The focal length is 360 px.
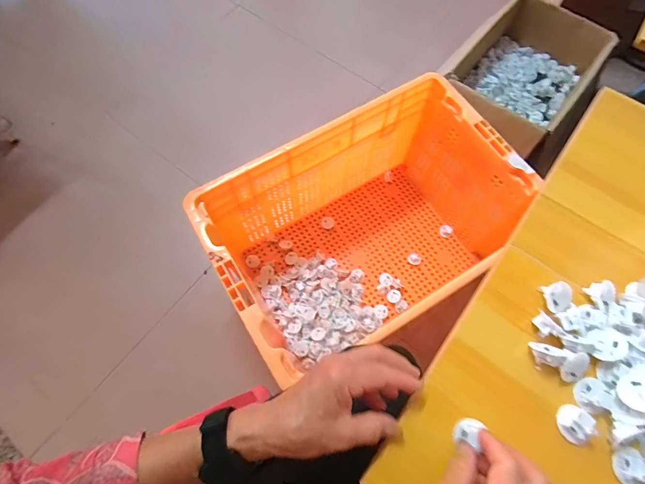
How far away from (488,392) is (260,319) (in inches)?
13.18

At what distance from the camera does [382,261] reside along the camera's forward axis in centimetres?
93.0

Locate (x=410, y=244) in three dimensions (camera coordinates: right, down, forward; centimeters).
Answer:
(23.0, 0.7, 94.6)

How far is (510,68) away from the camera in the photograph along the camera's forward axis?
1.12m

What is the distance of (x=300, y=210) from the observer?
0.94 metres

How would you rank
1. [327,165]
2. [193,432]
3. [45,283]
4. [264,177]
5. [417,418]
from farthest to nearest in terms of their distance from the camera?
1. [45,283]
2. [327,165]
3. [264,177]
4. [417,418]
5. [193,432]

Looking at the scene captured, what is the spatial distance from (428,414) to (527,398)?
104 mm

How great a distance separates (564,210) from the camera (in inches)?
17.08

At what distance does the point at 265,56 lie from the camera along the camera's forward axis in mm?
1308

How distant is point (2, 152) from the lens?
103.4 cm

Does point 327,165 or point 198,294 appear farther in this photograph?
point 198,294

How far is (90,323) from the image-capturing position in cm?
142.0

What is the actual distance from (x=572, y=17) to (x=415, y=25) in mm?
492

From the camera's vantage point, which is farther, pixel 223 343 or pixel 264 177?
pixel 223 343

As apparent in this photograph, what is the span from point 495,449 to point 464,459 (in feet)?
0.10

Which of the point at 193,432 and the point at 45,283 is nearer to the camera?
the point at 193,432

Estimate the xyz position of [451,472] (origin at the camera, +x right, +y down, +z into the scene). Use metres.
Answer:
(0.107, 0.190, 0.301)

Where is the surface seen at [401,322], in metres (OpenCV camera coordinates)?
(0.126, 0.128, 0.580)

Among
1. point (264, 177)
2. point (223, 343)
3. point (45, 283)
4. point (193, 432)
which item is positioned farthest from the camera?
point (45, 283)

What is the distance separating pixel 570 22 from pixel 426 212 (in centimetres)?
76.4

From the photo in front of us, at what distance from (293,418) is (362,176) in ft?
2.51

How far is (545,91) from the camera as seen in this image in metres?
1.11

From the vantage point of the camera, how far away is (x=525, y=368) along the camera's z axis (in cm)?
37.0
